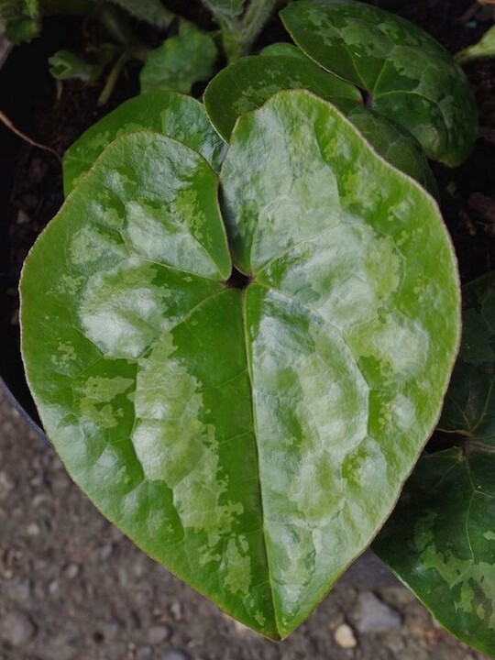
Input: Distance of the plant stem at (113, 78) from the lens (mm)? Roughly is fine.
Output: 345 mm
Input: How far is the glossy green leaf at (248, 362) from me, looking through this camera (mm)? Roughly is fine.
Output: 258 mm
Input: what is distance of the point at (472, 394) to the camera
Report lengths in mm. Roughly is fine.
Output: 289 mm
Input: How do the point at (405, 323) and the point at (350, 71) compare, which is closer to the camera?
Output: The point at (405, 323)
Input: Estimate, in the real 3D scene, the distance from the glossy green leaf at (248, 362) to the leaf midrib at (258, 461). Report lengths in mm. Roughly is fine.
Output: 20 mm
